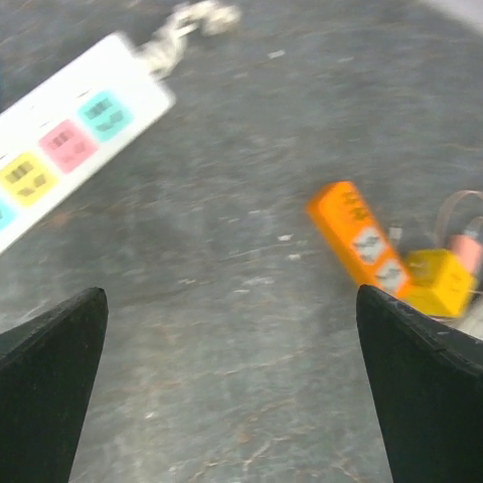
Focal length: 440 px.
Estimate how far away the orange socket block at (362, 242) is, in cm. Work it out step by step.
True span ≈ 5.9 cm
Edges: (339, 258), (382, 229)
Span in pixels = sqrt((382 - 339)^2 + (258 - 229)^2) = 52 px
Depth = focal length * true span / span in pixels = 440 * 5.9 / 52 = 49.9 cm
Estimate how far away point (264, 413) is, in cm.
46.3
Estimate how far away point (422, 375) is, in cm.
9.8
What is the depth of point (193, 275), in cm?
43.3
